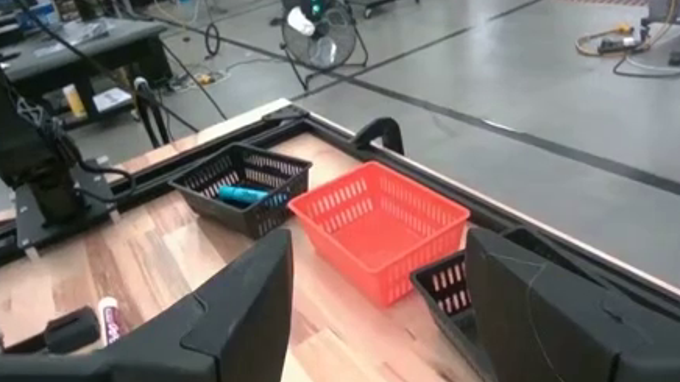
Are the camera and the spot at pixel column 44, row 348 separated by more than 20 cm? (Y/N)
Y
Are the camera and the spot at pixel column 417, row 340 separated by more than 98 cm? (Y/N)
N
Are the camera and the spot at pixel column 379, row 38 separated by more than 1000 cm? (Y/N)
N
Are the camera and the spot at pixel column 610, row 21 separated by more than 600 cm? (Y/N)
N
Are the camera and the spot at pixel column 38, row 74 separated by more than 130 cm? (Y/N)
N
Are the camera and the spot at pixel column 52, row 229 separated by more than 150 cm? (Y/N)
N
